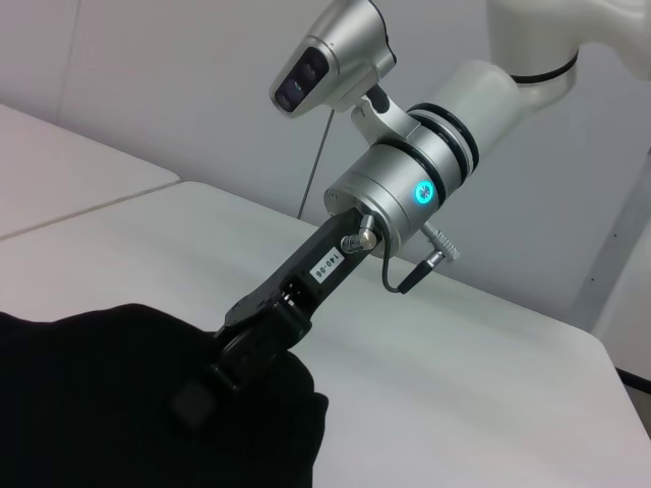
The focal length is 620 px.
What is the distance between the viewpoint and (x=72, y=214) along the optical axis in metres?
0.617

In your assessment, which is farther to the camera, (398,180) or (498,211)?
(498,211)

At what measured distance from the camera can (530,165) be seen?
2.568 feet

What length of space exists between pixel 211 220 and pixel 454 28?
1.232 ft

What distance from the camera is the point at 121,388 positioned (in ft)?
1.220

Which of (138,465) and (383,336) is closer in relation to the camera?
(138,465)

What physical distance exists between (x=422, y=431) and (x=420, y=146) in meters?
0.206

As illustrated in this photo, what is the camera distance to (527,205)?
796 mm

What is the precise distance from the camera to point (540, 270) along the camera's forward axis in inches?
32.11

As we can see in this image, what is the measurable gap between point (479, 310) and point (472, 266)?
0.112m

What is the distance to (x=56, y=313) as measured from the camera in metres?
0.447

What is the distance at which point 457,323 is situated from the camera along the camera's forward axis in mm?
670

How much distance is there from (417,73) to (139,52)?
372mm

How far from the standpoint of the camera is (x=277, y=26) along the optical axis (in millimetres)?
801

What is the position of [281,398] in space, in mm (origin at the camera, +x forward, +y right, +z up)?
(422, -25, -102)

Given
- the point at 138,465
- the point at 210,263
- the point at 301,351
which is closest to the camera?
the point at 138,465

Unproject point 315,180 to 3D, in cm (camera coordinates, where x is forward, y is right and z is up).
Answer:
(84.8, -0.4, 9.2)

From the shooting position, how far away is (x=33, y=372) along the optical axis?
0.362 meters

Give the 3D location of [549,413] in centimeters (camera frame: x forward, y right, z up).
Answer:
(54.2, 20.0, -14.4)

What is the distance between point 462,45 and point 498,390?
1.415 ft

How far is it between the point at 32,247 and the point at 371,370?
303 mm

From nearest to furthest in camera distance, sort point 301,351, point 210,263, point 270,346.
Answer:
1. point 270,346
2. point 301,351
3. point 210,263

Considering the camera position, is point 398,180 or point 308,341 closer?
point 398,180
